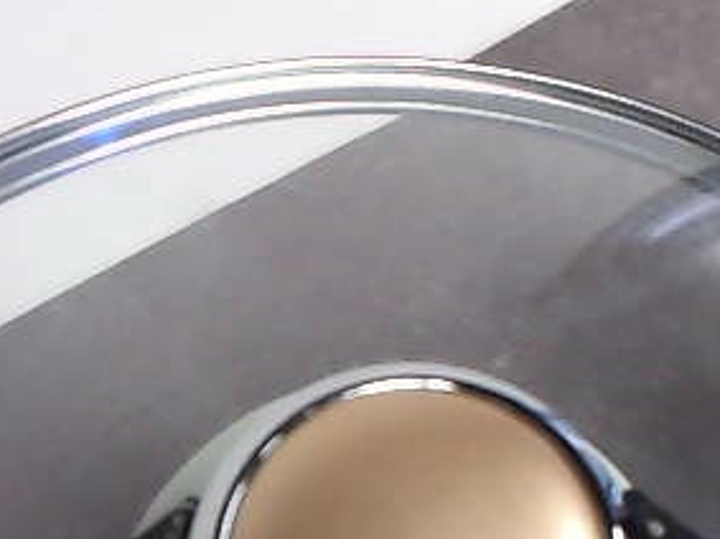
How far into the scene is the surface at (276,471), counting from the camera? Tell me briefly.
106 millimeters, roughly.

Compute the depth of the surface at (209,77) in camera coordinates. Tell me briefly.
The camera is 198 millimeters from the surface at (209,77).

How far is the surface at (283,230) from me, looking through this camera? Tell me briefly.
Depth: 725 millimeters.

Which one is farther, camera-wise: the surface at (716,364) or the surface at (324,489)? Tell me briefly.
That would be the surface at (716,364).

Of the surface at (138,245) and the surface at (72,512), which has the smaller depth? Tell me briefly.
The surface at (72,512).

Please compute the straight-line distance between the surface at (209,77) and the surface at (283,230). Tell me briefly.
Best guess: 528 millimeters.

